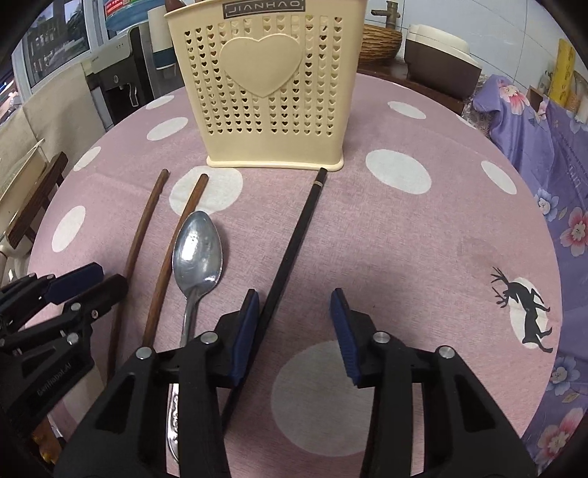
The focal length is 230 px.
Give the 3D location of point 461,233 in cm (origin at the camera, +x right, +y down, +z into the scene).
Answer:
(14.1, -0.4, 15.5)

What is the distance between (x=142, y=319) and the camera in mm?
116

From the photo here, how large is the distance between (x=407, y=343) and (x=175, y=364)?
119 mm

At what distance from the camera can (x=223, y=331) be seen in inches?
3.32

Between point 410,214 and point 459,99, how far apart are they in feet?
1.865

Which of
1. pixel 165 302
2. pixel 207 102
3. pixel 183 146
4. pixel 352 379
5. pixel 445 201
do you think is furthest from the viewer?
pixel 183 146

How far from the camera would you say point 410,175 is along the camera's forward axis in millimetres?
195

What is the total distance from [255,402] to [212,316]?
56 mm

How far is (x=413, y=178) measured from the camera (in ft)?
0.633

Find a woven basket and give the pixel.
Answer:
[380, 40]

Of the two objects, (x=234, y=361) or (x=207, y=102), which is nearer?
(x=234, y=361)

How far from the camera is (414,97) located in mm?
354

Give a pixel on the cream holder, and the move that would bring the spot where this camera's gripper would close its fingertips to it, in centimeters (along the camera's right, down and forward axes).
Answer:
(272, 92), offset (-1.8, -14.1, 0.9)

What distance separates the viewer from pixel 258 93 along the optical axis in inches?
5.47

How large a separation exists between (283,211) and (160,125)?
0.283m

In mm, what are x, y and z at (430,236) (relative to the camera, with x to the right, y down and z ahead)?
(105, -1, 153)

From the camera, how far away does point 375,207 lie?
6.66 inches

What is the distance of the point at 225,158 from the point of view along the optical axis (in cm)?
19.6

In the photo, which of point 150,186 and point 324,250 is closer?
point 324,250
